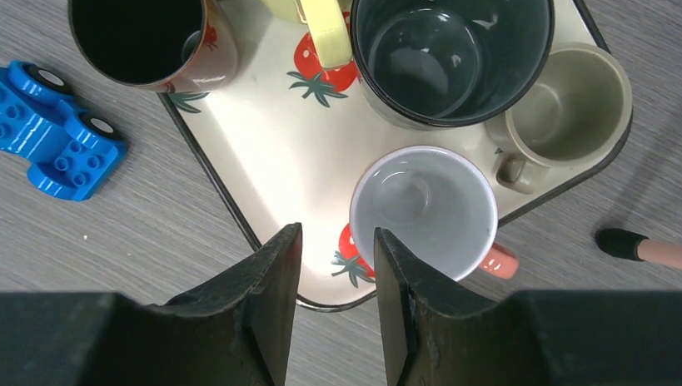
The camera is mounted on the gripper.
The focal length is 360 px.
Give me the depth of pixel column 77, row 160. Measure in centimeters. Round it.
25 cm

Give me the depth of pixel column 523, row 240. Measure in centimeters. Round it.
26 cm

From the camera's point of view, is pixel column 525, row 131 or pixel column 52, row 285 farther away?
Pixel column 52, row 285

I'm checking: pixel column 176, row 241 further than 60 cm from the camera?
No

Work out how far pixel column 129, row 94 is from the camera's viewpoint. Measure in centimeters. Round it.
26 cm

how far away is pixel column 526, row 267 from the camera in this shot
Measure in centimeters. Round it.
26 cm

